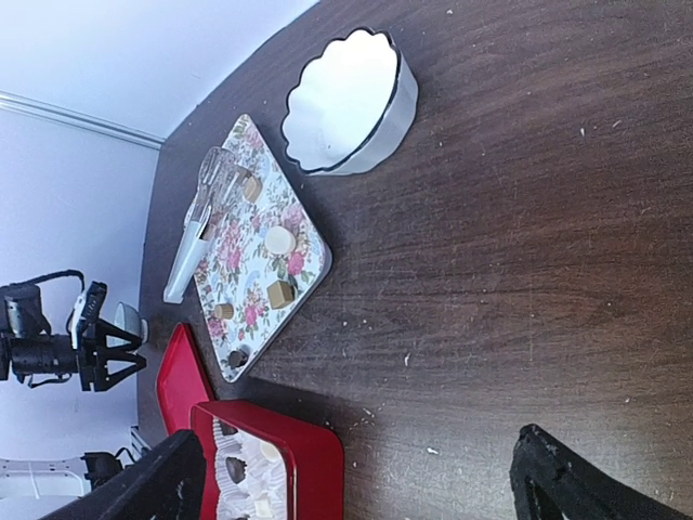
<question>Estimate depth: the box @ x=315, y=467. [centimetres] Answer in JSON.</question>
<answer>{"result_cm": 25.5}</answer>
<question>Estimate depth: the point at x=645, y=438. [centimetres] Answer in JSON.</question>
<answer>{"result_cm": 13.9}</answer>
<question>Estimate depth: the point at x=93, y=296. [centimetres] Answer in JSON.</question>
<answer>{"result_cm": 39.6}</answer>
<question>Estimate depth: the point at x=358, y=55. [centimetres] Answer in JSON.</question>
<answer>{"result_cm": 30.1}</answer>
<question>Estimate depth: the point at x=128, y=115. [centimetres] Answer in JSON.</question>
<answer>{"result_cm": 71.8}</answer>
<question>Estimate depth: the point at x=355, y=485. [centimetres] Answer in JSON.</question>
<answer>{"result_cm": 26.6}</answer>
